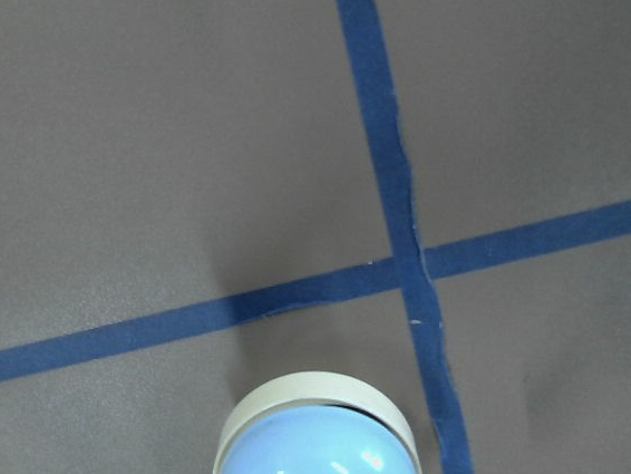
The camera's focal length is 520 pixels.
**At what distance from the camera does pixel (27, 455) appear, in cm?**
17

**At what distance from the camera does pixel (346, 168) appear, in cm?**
15

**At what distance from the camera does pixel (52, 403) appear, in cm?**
17

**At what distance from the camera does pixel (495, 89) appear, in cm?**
15

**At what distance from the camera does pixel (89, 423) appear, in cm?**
17

